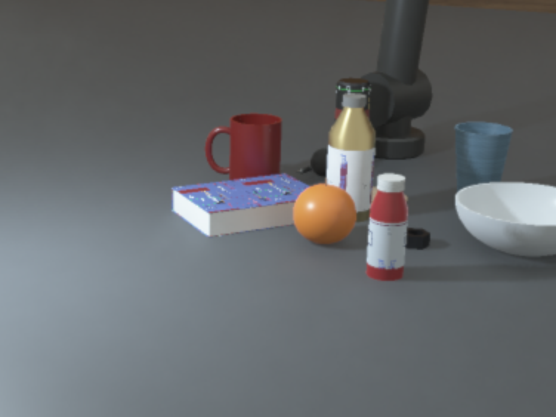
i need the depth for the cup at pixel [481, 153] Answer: ~143 cm
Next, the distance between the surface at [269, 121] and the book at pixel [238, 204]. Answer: ~22 cm
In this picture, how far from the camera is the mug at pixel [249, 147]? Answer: ~144 cm
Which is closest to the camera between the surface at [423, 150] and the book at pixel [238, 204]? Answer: the book at pixel [238, 204]
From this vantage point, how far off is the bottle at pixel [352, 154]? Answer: ~133 cm
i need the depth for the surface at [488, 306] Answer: ~110 cm
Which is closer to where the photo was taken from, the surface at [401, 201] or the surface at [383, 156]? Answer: the surface at [401, 201]
